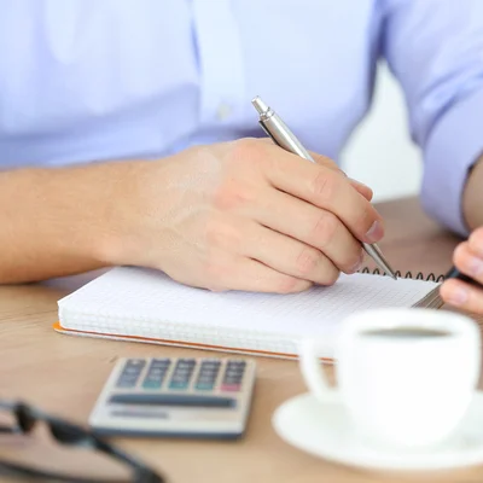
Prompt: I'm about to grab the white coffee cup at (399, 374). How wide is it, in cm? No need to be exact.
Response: 8 cm

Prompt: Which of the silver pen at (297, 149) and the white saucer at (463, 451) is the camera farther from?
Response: The silver pen

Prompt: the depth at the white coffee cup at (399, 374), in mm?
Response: 744 mm

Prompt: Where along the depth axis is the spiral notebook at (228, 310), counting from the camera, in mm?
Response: 940 mm

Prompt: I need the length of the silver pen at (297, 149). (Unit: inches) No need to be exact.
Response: 5 in

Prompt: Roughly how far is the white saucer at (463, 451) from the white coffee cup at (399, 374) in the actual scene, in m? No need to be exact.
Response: 0.05 m

